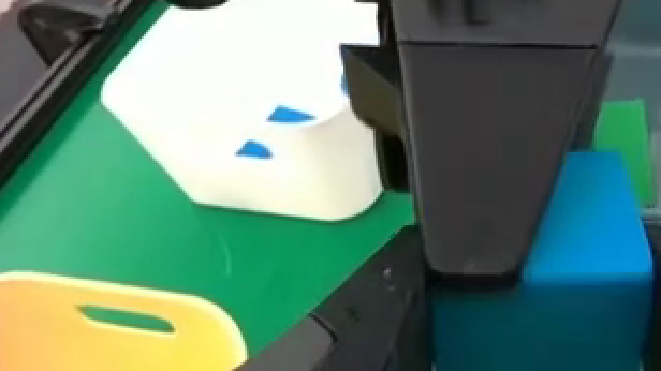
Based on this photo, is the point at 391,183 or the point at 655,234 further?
the point at 391,183

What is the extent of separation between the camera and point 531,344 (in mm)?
92

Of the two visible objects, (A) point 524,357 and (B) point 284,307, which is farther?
(B) point 284,307

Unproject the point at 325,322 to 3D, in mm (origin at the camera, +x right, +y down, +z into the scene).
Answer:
(0, 14, 76)

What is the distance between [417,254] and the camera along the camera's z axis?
0.312 ft

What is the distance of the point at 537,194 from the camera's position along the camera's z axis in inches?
3.48

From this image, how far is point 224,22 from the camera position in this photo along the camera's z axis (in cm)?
43.4

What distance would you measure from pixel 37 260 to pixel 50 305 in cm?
12.7

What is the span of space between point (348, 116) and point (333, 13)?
0.179 meters

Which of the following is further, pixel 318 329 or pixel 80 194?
pixel 80 194

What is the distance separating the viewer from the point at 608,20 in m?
0.093

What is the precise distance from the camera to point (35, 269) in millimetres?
425

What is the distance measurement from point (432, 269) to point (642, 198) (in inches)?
10.74

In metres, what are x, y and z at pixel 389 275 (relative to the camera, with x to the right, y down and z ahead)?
(0.008, 0.011, 0.088)

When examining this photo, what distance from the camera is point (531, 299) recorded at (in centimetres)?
8.8

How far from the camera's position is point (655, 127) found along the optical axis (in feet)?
1.176

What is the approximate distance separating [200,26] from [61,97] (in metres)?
0.150
